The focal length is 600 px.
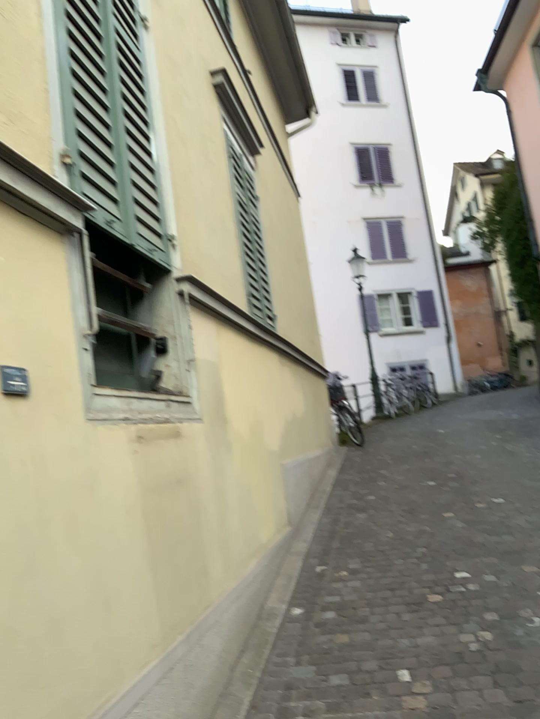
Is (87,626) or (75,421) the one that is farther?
(75,421)

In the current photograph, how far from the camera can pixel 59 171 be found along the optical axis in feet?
6.92

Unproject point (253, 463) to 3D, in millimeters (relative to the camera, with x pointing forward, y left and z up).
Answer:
(4098, 122, -722)

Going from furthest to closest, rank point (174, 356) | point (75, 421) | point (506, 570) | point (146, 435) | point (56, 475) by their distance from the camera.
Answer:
point (506, 570), point (174, 356), point (146, 435), point (75, 421), point (56, 475)

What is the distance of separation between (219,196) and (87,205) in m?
2.21

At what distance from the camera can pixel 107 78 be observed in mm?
2750

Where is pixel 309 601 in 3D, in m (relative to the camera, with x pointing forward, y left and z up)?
(3.64, -0.23, -1.47)

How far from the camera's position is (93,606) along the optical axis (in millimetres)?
1819

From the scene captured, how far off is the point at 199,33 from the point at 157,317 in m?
2.80

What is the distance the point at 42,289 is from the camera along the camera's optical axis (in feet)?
6.22

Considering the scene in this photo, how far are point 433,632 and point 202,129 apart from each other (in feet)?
11.6

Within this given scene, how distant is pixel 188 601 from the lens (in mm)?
2549

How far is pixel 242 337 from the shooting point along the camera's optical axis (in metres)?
4.44

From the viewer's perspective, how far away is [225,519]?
3.27 meters

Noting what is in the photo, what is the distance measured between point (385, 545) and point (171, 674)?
8.30 feet

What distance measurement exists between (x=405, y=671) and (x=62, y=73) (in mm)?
2922

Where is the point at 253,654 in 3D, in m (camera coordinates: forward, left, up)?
(3.08, 0.09, -1.52)

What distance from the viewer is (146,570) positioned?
7.27 feet

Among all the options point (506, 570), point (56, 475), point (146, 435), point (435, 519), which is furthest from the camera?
point (435, 519)

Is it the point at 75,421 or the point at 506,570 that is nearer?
the point at 75,421

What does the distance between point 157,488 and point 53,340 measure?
834 mm

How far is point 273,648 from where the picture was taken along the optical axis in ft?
10.3

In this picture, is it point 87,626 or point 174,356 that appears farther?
point 174,356
